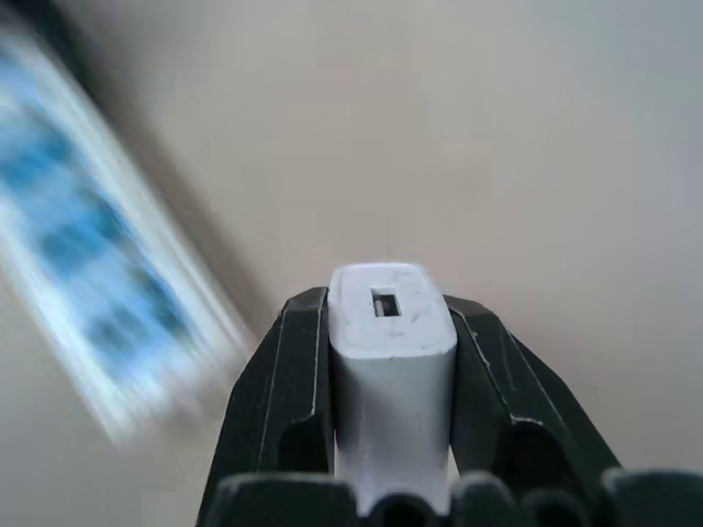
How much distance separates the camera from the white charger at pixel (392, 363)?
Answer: 7.0 cm.
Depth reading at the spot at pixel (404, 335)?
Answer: 7.4 cm.
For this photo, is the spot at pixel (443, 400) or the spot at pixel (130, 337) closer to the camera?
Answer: The spot at pixel (443, 400).
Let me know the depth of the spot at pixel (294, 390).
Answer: 6.2 cm.
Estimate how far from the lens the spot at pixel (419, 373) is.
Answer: 7.2 cm.
